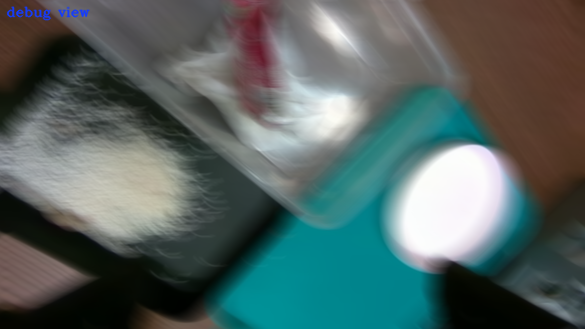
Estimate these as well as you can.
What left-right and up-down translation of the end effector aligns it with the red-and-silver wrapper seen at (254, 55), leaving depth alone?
left 36 millimeters, up 44 millimeters
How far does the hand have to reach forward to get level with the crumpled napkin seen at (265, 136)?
208 millimeters
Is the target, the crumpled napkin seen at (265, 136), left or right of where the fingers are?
left
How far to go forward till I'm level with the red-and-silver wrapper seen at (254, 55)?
215 millimeters
